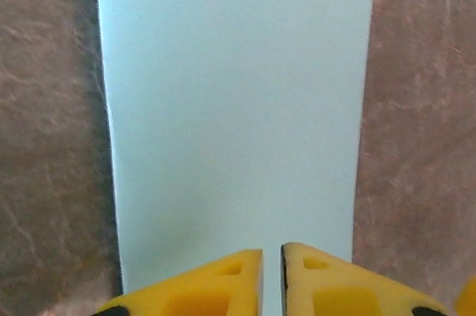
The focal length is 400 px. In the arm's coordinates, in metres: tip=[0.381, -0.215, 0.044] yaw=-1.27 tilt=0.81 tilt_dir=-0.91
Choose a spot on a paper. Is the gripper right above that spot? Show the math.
Paper: at (236, 47)
Where the gripper would land: (204, 227)
Error right in the image ≈ 0.013 m
Error up in the image ≈ 0.051 m
Image right, in the arm's axes = (cos(yaw), sin(yaw)) = (cos(-1.27), sin(-1.27)) = (0.296, -0.955)
Image up, in the arm's axes = (-sin(yaw), cos(yaw)) = (0.955, 0.296)
Move = error right × image right + error up × image up = 0.013 × (0.296, -0.955) + 0.051 × (0.955, 0.296) = (0.053, 0.003) m
New position = tip + move = (0.381, -0.215) + (0.053, 0.003) = (0.434, -0.212) m
Distance to move = √(0.053² + 0.003²) = 0.053 m
Lined up (within 0.02 m)? 0.053 ≥ 0.02, so no
